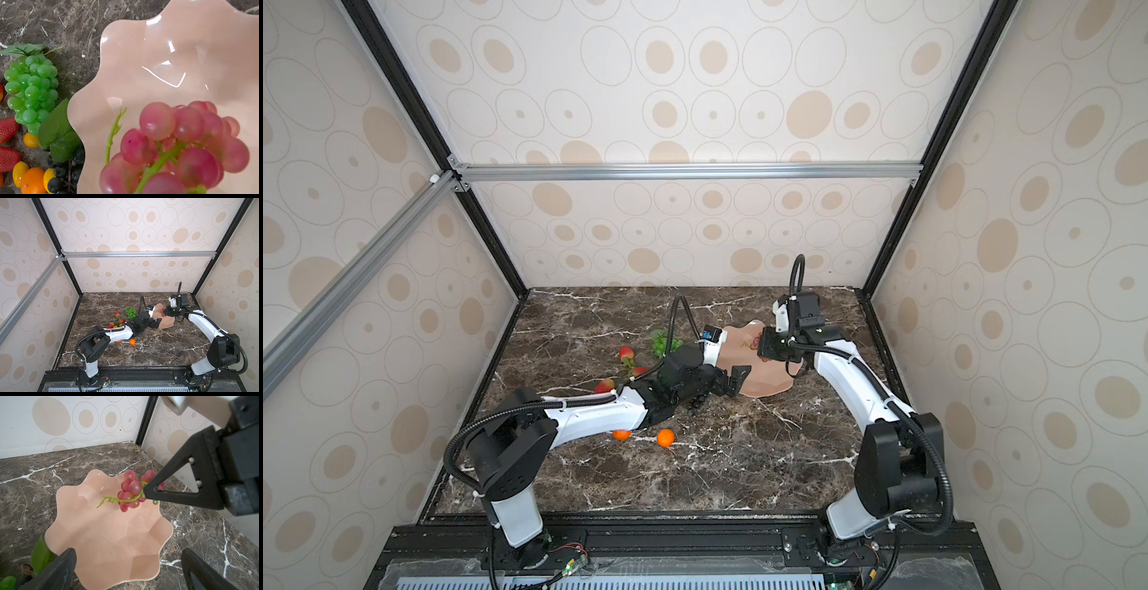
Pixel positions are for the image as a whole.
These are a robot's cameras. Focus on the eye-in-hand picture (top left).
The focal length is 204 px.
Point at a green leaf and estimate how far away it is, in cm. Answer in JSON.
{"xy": [60, 129], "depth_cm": 23.6}
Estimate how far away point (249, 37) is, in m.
0.188
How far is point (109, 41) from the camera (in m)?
0.230
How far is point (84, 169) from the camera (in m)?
0.234
